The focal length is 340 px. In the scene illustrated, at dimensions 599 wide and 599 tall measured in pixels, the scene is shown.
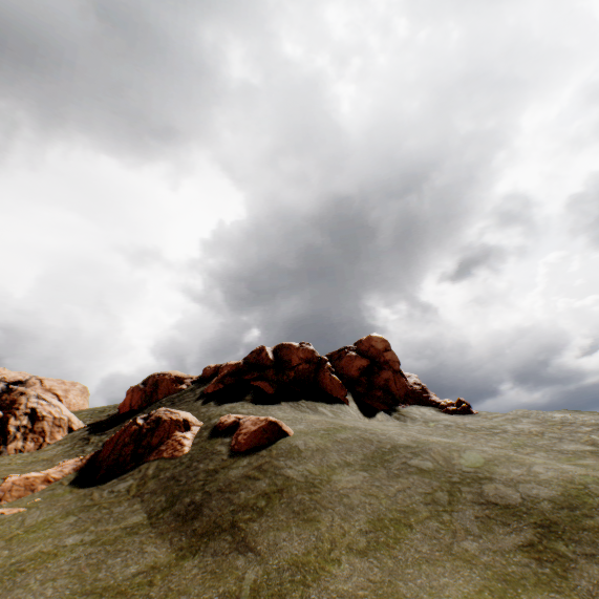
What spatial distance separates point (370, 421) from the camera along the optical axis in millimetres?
25857

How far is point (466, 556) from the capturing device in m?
9.44

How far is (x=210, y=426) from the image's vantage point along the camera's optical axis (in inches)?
775

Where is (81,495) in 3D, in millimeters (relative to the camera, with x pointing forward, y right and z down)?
(15446, -9922, 9071)

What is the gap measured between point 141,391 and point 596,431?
37.0 meters

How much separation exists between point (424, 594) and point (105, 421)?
104 ft

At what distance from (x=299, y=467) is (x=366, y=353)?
77.3 ft

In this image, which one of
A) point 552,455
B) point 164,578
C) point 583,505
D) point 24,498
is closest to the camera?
point 164,578

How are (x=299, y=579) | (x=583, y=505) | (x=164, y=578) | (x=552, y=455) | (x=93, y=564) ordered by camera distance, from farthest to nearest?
(x=552, y=455) → (x=583, y=505) → (x=93, y=564) → (x=164, y=578) → (x=299, y=579)

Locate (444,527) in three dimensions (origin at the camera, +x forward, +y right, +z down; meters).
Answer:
(10.74, 4.75, 7.54)

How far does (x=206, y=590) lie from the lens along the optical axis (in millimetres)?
8467

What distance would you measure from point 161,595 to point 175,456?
8973mm

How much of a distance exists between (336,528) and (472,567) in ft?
12.8

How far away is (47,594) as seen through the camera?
8987mm

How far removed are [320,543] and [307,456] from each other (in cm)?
500

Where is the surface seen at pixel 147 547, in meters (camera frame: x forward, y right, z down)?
(10.78, -4.86, 8.03)

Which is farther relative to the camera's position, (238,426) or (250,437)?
(238,426)

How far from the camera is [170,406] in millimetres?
27305

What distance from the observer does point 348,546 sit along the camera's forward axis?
9691mm

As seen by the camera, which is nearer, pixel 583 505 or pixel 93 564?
pixel 93 564

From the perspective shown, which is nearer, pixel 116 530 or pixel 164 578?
pixel 164 578

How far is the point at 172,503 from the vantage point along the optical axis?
13040mm

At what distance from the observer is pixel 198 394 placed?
89.0ft
